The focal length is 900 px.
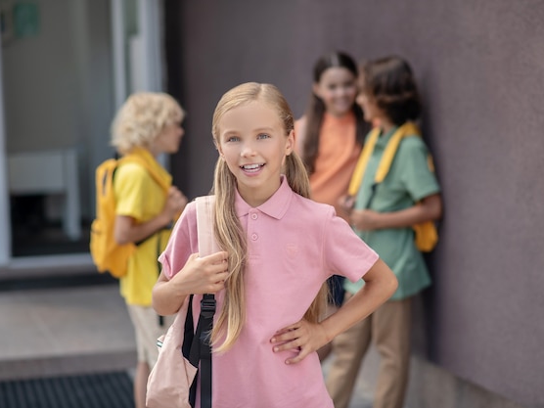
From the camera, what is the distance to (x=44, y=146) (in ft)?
35.2

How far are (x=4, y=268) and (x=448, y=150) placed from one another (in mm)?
4723

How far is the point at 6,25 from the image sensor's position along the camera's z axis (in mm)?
10042

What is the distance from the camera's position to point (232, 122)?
81.7 inches

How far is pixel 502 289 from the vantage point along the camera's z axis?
329cm

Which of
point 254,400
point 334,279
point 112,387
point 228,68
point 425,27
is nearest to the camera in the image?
point 254,400

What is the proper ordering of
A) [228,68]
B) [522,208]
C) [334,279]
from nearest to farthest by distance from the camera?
[334,279] → [522,208] → [228,68]

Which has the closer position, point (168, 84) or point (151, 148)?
point (151, 148)

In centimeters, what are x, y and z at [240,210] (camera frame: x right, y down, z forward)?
(-8, 2, 215)

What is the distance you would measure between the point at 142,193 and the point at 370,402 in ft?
5.68

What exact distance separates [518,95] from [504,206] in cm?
41

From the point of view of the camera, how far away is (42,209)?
34.0 ft

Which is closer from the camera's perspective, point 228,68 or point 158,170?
point 158,170

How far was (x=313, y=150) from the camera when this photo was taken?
403cm

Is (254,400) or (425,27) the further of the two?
(425,27)

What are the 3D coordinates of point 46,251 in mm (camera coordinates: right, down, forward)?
(-2154, 458, 8597)

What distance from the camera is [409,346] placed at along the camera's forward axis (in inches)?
148

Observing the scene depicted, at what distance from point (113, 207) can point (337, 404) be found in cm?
127

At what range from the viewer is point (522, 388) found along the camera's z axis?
3193 mm

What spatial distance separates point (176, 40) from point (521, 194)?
4615 millimetres

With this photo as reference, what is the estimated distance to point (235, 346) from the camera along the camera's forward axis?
211 cm

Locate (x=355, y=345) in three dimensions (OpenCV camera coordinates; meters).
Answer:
(0.36, 0.61, 3.83)

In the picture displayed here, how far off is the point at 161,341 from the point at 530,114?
1.56 meters
